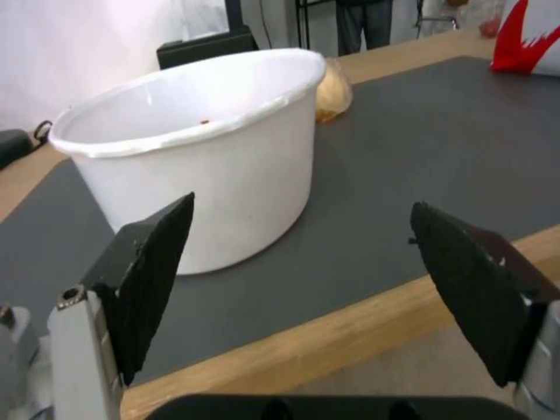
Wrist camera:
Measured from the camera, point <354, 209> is 24.8 centimetres away.
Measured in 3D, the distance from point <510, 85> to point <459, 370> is 74.0 centimetres.
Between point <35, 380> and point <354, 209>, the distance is 22.1 centimetres.
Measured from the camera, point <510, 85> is 41.3 centimetres away.
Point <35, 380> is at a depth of 6.9 centimetres.
